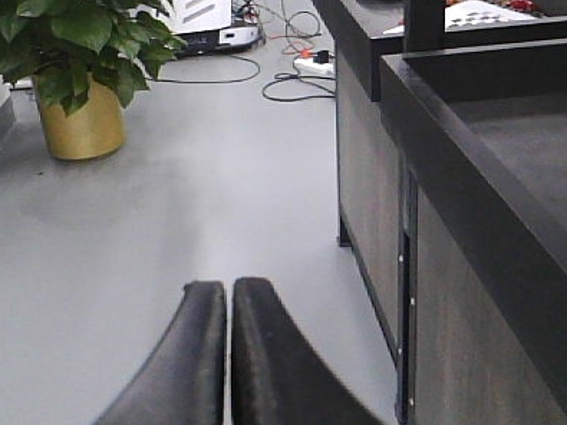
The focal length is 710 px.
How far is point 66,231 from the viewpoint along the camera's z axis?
6.947 feet

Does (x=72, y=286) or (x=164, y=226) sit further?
(x=164, y=226)

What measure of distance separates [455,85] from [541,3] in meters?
0.502

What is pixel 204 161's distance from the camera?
8.272 ft

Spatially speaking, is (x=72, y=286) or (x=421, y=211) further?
(x=72, y=286)

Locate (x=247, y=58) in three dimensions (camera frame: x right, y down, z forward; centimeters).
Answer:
(-18.7, -80.7, 366.6)

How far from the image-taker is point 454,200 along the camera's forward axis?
2.377 feet

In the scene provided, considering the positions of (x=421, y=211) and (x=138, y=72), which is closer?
(x=421, y=211)

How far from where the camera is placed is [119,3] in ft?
7.520

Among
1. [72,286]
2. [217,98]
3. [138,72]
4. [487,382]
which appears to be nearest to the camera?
[487,382]

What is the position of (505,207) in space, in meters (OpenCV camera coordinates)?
(0.176, -0.005, 0.589)

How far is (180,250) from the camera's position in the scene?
6.529 feet

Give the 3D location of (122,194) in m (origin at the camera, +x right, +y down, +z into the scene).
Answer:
(-0.533, -0.058, 2.323)

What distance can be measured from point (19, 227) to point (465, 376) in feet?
5.306

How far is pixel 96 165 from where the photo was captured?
253.2cm

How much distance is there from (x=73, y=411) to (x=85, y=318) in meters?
0.315

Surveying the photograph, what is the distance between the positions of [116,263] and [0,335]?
36.9 cm

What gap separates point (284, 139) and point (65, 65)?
0.840 metres

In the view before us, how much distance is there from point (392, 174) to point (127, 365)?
0.739 metres

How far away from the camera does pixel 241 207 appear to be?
2.203 meters

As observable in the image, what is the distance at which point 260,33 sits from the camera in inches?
151.37

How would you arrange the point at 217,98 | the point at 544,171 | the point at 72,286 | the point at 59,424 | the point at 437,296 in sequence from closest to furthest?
1. the point at 544,171
2. the point at 437,296
3. the point at 59,424
4. the point at 72,286
5. the point at 217,98

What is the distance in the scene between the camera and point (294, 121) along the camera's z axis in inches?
111.08
